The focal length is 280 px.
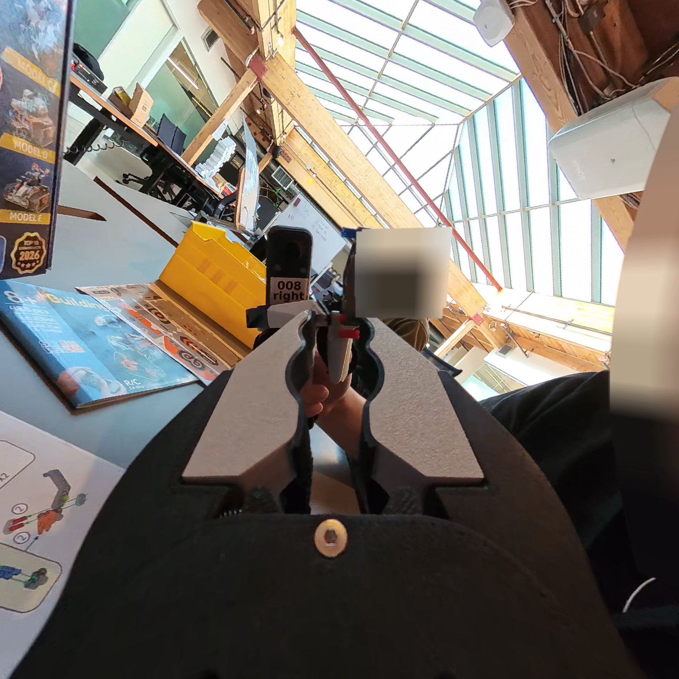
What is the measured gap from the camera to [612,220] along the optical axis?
241.5 cm

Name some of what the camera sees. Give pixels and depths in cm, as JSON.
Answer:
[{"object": "yellow bin", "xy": [217, 272], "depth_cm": 43.5}, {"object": "assembly", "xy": [339, 350], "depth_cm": 20.7}, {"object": "grey table", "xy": [110, 242], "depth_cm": 40.7}, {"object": "blue booklet", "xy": [92, 342], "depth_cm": 23.4}]

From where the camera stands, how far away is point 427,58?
15.248 feet

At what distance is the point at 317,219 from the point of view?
3.792 metres

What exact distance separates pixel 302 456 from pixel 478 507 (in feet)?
0.141

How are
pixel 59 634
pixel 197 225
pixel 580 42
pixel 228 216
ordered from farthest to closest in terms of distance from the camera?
1. pixel 228 216
2. pixel 580 42
3. pixel 197 225
4. pixel 59 634

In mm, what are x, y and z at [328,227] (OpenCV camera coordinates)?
(-151, -1514, 3853)

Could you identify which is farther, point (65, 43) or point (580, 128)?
point (580, 128)

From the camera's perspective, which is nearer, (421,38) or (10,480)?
(10,480)

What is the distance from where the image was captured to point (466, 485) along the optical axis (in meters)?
0.062

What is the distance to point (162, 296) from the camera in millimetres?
396

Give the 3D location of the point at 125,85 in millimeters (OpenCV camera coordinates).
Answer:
(-3460, -4106, 4603)

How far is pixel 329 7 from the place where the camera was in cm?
464.7

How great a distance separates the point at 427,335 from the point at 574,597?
147.8cm

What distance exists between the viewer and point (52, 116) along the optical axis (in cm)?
19.1

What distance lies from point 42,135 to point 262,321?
7.28 inches

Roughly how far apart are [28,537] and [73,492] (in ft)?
0.084

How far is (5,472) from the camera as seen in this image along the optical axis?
0.442ft
